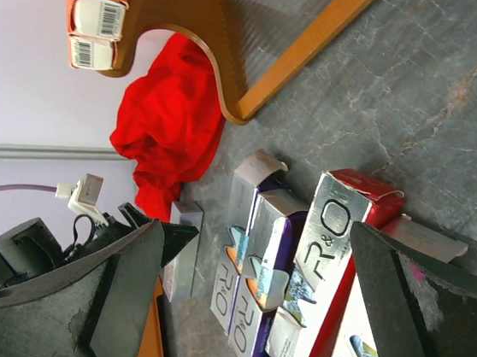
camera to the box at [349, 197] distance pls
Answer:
229 millimeters
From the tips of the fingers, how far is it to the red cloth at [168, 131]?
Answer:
405 millimeters
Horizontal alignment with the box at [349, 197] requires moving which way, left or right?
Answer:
right
